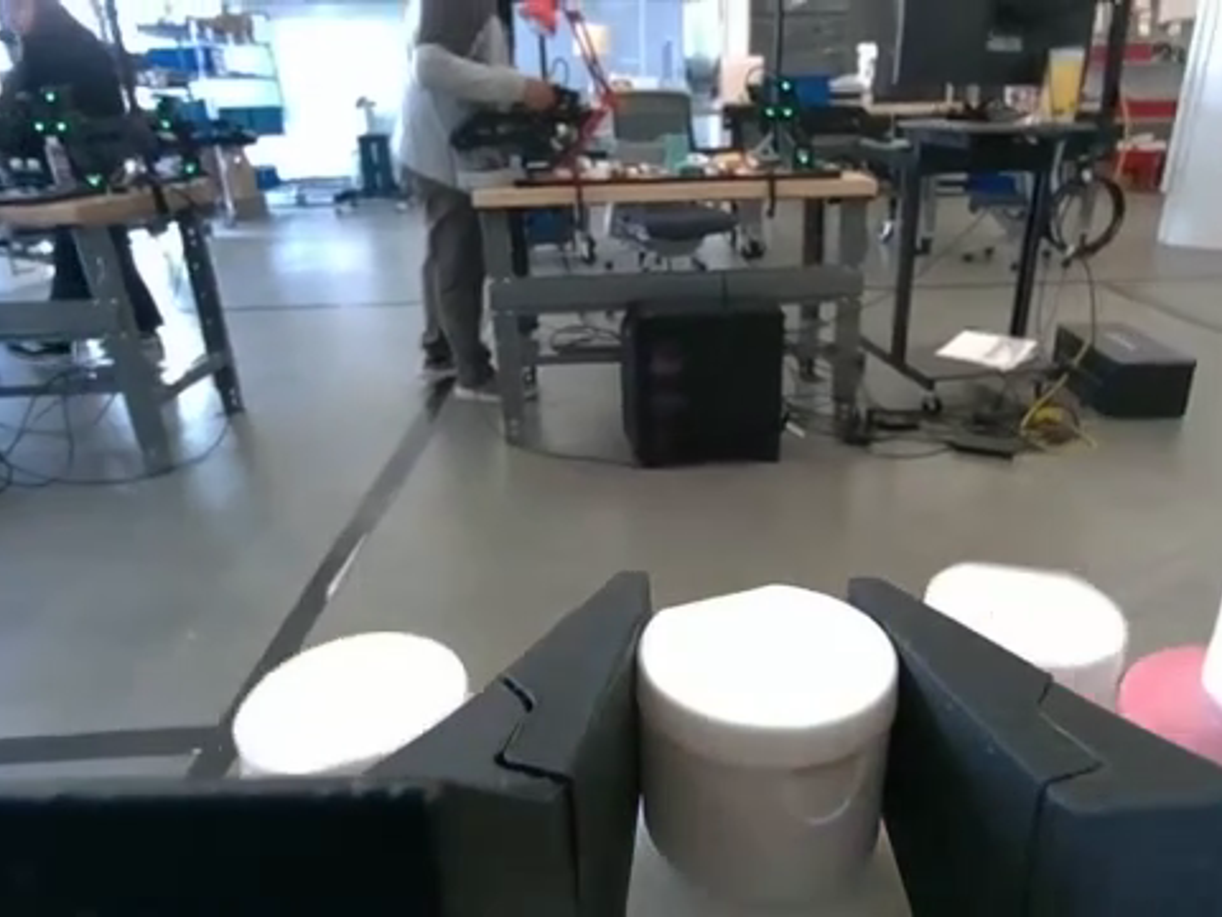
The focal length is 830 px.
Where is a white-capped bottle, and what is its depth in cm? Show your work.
Pixel: (767, 714)
Endpoints: (642, 743), (887, 743)
Size in pixels = 887 - 642 = 245 px
Physical size: about 2.4 cm
Depth = focal length * physical size / size in pixels = 830 * 2.4 / 245 = 8.1 cm
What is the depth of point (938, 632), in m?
0.09
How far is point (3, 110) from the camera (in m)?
2.56
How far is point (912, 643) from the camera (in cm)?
8.5
